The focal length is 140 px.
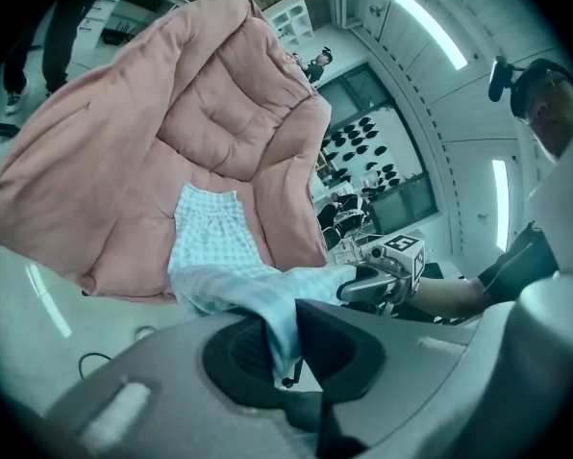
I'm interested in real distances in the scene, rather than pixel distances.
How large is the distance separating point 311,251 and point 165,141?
501 mm

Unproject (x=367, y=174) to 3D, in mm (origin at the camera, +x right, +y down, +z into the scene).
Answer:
(1460, -983, 2315)

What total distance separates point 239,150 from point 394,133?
3.42 m

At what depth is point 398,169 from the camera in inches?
98.51

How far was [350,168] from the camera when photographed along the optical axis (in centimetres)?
282.1

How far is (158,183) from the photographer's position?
0.25 meters

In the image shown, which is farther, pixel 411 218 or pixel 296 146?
pixel 411 218

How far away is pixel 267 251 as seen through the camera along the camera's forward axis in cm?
42.6

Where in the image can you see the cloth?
[264,303]

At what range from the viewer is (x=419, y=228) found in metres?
2.50

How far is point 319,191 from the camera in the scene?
2.91 metres

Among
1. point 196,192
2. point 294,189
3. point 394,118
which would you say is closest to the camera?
point 196,192

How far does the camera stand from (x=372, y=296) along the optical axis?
0.20 meters

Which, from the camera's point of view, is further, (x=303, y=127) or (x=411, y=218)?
(x=411, y=218)

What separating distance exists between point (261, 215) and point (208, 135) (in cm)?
30.9

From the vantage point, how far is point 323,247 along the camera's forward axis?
41.7 cm

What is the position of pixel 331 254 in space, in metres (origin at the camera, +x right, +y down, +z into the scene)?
(0.840, 0.472, 2.643)

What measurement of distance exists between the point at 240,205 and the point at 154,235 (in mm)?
267
